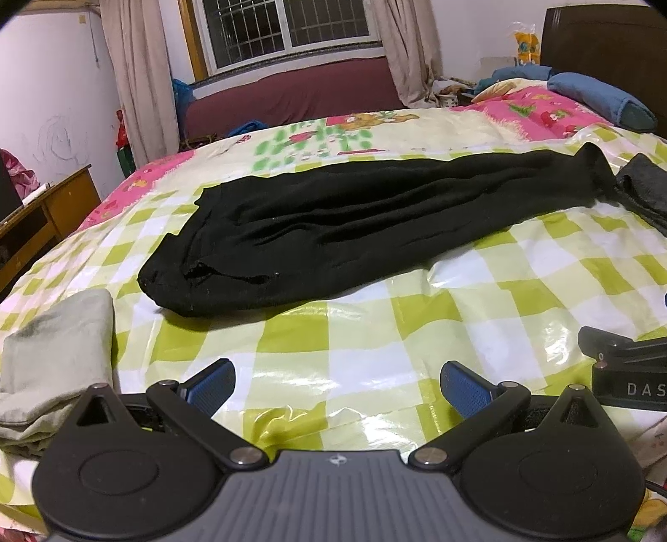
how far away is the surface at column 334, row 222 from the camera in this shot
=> 14.7 in.
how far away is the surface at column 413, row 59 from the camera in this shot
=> 65.1 in.
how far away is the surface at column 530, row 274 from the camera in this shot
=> 10.1 in.
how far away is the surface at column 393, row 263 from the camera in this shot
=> 11.0 in.
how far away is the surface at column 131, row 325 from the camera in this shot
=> 11.4 in.
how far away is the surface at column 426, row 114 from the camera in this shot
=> 36.9 in.
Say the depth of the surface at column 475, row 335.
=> Approximately 8.2 in.
